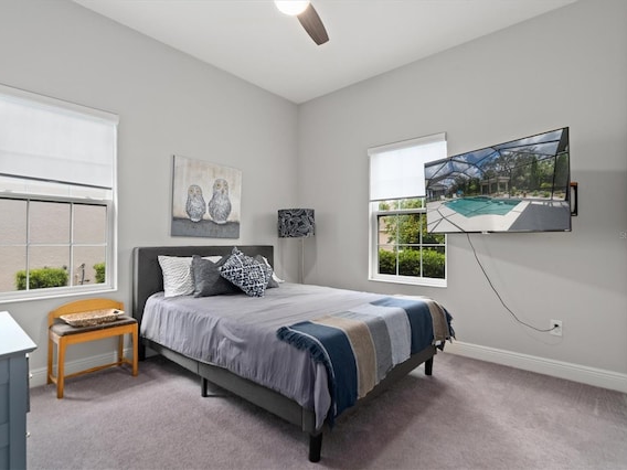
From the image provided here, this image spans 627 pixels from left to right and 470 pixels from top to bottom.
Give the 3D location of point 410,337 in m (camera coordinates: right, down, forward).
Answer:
(0.68, 0.72, 2.42)

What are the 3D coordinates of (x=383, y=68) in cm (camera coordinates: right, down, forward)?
(79, -188, 389)

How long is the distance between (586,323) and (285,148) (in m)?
3.75

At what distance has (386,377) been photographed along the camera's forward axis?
2256 millimetres

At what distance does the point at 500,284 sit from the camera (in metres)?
3.18

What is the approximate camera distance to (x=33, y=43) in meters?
2.58

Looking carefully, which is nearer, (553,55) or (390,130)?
(553,55)

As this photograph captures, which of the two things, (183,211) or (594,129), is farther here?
(183,211)

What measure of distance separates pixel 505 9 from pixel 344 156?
2.08 meters

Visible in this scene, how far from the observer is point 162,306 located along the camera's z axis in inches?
111

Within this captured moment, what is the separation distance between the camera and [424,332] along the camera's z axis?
258 centimetres

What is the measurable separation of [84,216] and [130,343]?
1.22 meters

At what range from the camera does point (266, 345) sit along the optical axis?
6.32 ft

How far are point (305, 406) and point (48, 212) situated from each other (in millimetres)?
2567

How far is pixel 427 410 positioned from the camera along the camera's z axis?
7.47 ft

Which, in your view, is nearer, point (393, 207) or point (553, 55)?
point (553, 55)

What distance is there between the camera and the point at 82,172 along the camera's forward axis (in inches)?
112

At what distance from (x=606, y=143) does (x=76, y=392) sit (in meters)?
4.42

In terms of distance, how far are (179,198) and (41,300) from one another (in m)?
1.46

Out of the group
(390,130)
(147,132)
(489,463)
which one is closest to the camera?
(489,463)

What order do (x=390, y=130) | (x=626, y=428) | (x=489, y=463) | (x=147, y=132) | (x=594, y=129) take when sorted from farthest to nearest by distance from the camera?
(x=390, y=130) → (x=147, y=132) → (x=594, y=129) → (x=626, y=428) → (x=489, y=463)

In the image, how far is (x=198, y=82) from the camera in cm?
369

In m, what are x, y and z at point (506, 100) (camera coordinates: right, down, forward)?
(1.76, -1.23, 3.18)
